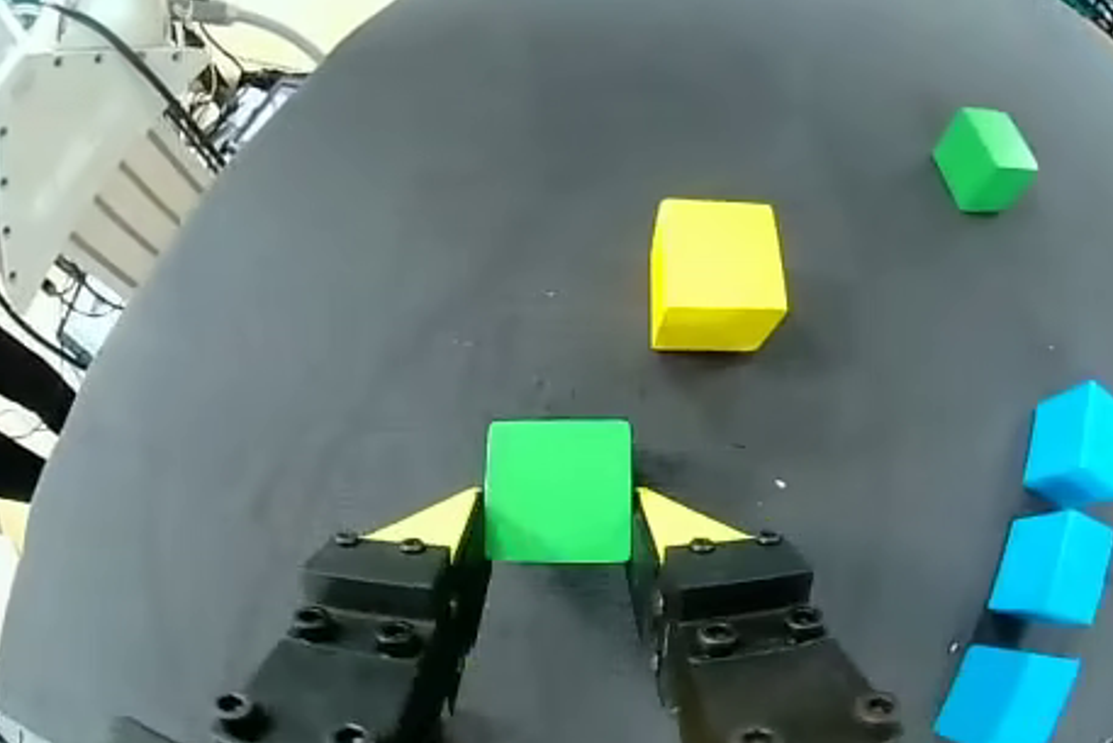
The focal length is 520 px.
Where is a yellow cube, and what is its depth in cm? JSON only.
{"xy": [719, 288], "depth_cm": 11.4}
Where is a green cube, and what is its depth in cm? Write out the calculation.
Pixel: (556, 473)
Edge pixels: (485, 490), (631, 490)
Span in the image = 631 - 485 = 146 px
Physical span ≈ 2.9 cm
Distance = focal length · physical span / span in the image = 520 · 2.9 / 146 = 10.3 cm
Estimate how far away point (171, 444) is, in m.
0.13
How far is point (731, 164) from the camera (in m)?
0.17
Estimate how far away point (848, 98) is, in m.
0.18
